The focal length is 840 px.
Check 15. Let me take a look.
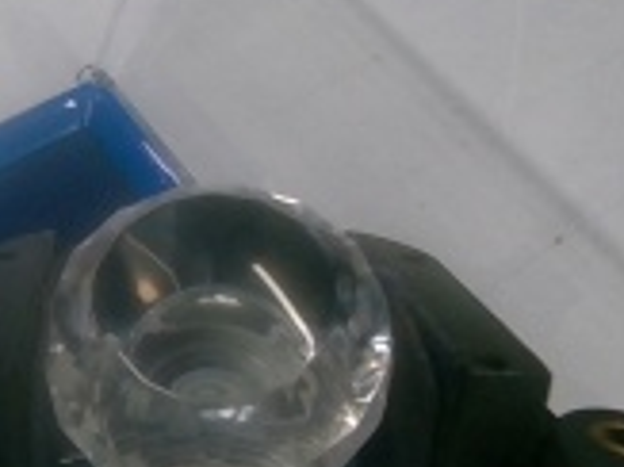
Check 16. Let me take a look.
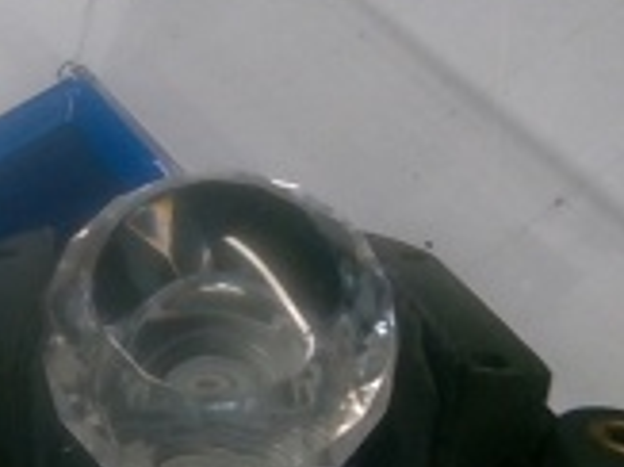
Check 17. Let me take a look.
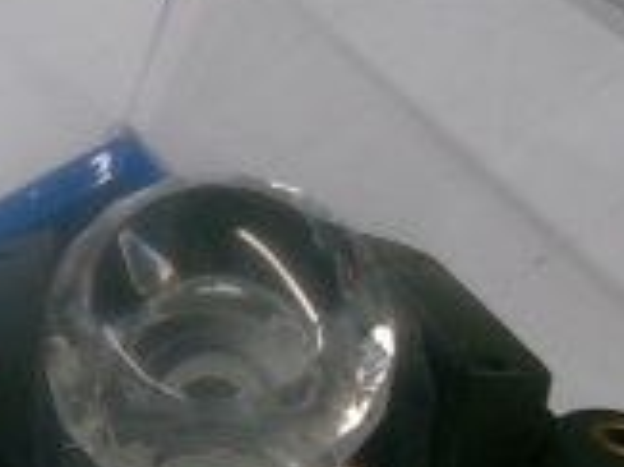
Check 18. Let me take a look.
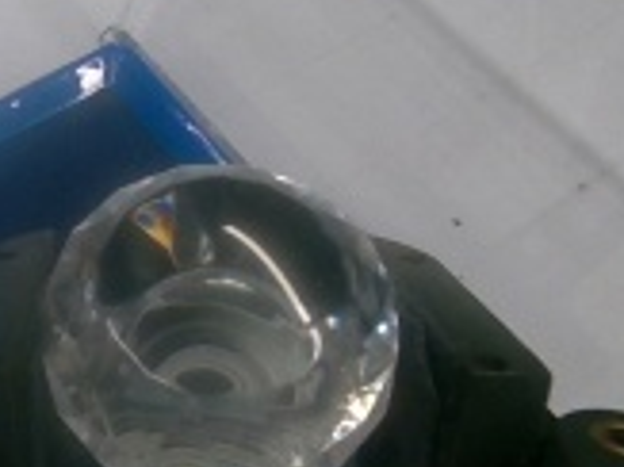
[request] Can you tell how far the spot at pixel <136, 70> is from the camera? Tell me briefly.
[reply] 0.171 metres from the camera.
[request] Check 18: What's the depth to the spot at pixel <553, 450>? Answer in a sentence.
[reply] It's roughly 0.074 metres from the lens.
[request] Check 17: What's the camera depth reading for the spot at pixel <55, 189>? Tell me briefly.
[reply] 0.186 metres.
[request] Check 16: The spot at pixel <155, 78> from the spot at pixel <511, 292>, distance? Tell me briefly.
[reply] 0.091 metres
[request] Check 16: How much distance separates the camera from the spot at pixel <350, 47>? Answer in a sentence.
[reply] The camera is 0.208 metres from the spot at pixel <350, 47>.
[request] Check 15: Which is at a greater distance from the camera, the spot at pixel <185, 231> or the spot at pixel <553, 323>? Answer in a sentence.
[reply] I think the spot at pixel <553, 323>.
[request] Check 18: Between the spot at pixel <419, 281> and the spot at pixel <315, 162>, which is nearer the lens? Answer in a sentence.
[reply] The spot at pixel <419, 281> sits closer.
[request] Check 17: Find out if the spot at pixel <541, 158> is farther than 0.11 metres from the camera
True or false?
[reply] true
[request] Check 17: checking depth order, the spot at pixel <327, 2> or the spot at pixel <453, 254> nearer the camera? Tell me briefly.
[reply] Closer: the spot at pixel <453, 254>
